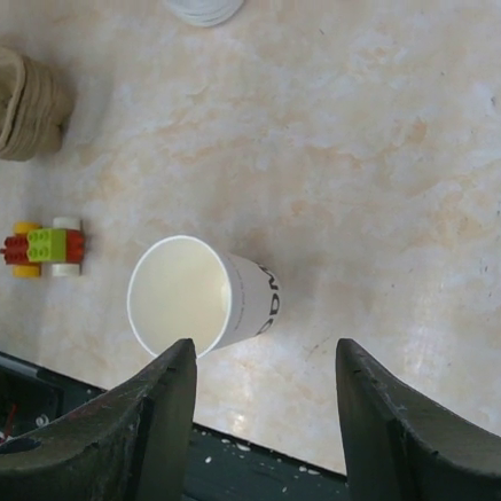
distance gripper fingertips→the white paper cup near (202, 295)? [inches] 11.2
